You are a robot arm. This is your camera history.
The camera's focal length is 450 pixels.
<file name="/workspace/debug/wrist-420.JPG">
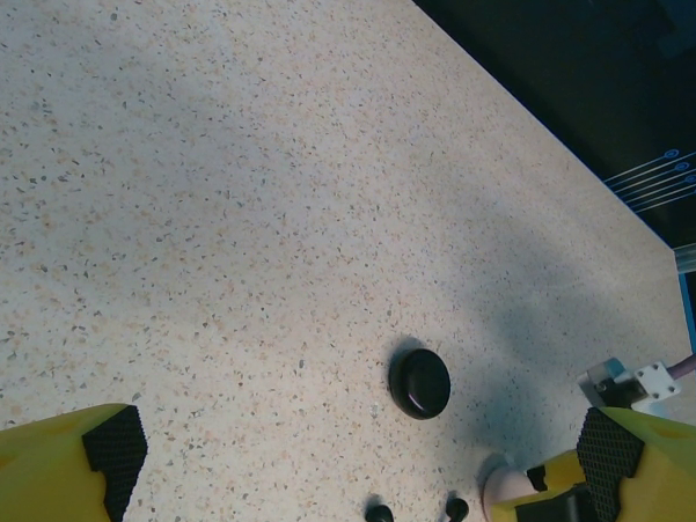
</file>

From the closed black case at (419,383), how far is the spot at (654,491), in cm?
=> 24.2
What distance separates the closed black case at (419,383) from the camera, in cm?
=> 30.8
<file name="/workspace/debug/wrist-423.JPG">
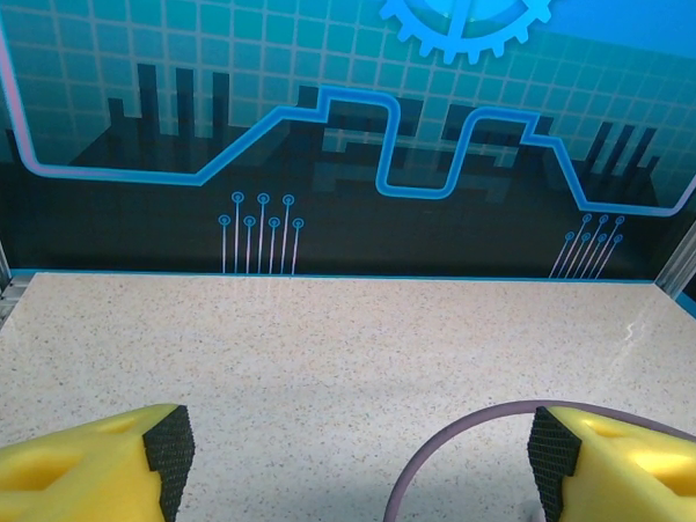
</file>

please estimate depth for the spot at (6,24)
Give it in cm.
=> 49.9
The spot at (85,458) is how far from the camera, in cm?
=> 6.9
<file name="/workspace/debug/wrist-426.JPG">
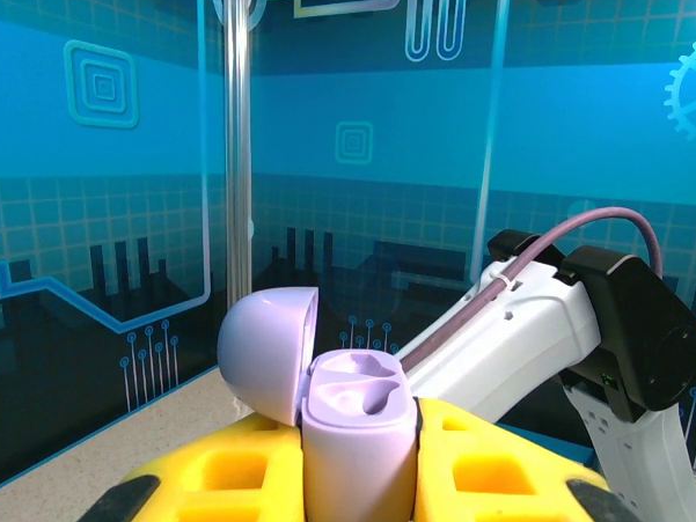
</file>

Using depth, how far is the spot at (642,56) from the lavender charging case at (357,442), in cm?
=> 74.6
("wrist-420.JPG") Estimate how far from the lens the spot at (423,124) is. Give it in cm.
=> 42.7
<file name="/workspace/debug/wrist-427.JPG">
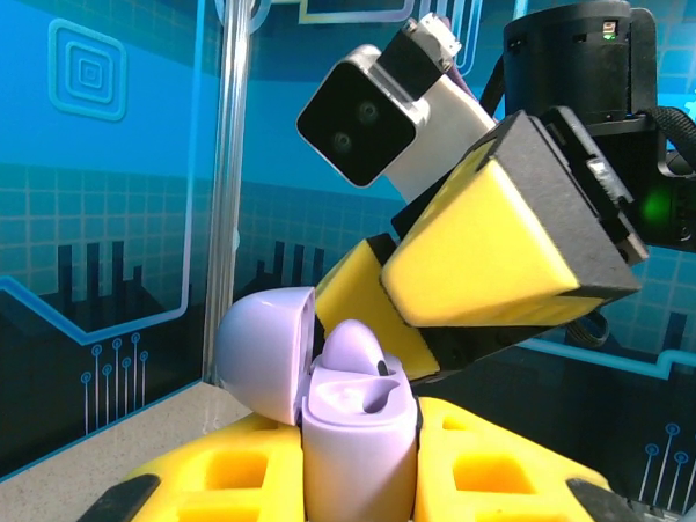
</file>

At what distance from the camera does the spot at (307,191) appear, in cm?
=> 83.4
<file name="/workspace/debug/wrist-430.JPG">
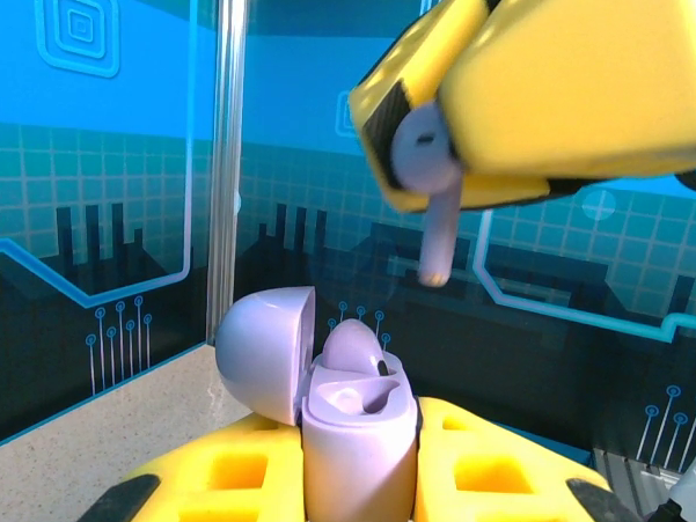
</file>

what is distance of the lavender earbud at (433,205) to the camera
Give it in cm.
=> 8.4
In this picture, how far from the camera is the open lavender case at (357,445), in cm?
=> 6.8
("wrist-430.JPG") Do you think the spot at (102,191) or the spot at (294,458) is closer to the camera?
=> spot at (294,458)
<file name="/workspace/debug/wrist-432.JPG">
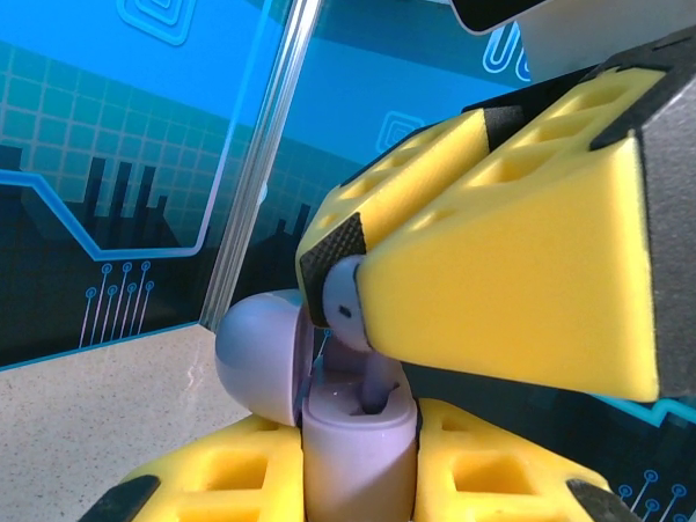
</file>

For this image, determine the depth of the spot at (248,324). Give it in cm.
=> 7.6
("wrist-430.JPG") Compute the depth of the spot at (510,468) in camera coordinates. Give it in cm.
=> 6.6
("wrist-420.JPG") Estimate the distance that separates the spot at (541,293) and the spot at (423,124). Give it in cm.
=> 21.8
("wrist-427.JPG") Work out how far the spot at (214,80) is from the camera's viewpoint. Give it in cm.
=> 83.5
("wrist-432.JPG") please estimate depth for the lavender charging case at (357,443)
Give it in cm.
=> 6.8
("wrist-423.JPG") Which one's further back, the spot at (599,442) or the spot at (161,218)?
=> spot at (161,218)
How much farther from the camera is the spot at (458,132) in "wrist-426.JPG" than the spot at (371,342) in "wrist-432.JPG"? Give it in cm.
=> 67.6
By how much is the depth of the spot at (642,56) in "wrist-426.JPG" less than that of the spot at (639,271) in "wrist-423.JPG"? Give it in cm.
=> 30.1
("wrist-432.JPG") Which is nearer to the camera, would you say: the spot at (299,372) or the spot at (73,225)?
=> spot at (299,372)
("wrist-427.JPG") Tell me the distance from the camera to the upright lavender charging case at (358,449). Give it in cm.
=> 6.9
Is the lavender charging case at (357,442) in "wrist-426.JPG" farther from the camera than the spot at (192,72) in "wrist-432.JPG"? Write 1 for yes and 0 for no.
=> 0
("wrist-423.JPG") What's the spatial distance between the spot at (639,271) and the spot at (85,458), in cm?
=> 106.0
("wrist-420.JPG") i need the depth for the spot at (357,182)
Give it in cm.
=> 35.2
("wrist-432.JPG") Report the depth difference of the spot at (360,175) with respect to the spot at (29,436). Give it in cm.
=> -39.8
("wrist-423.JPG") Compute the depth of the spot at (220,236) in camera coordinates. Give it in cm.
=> 69.7
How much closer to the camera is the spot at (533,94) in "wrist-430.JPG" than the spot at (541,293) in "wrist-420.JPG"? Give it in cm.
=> 41.2
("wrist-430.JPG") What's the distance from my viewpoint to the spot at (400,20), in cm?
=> 70.3
